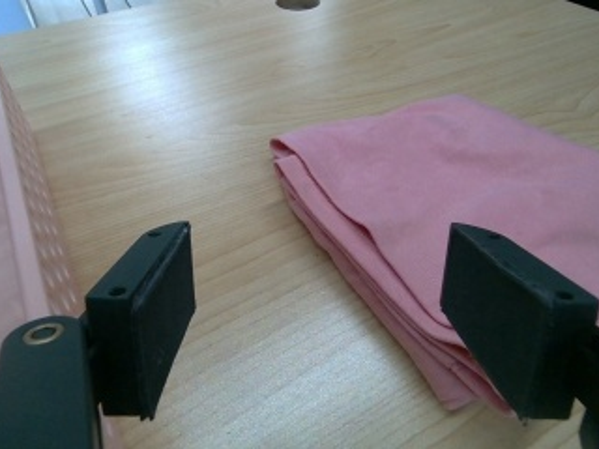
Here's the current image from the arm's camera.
Estimate the distance between the camera and pixel x=386, y=408. (Unit: inches) Round it. Digits only. -> 6
In this picture, how far from the camera is pixel x=34, y=131, in inches? Round it. Digits only. -> 11
How far from the camera would you say pixel x=339, y=148 is, in inches? Round it. Digits only. -> 9
quick check: pixel x=160, y=182 or pixel x=592, y=341 closer to cam? -> pixel x=592, y=341
Report the depth value at pixel x=229, y=365. (Unit: inches) Round it. Digits only. -> 7
Is pixel x=540, y=279 less than 2.3 in out from the lens? (Y/N) -> N
